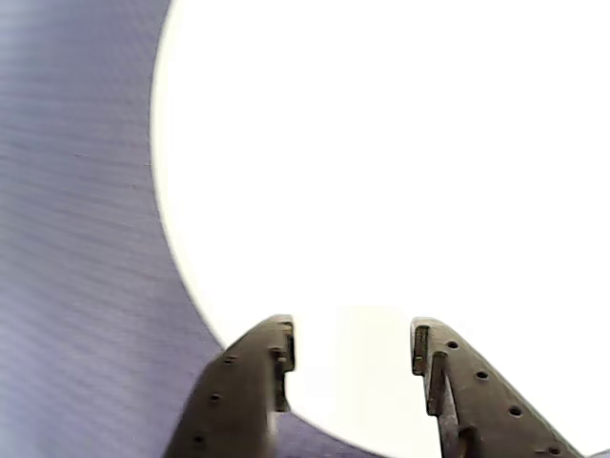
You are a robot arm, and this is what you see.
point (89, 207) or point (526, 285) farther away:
point (89, 207)
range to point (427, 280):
198 millimeters
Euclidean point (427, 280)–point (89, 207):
167 millimeters
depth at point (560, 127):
169 millimeters
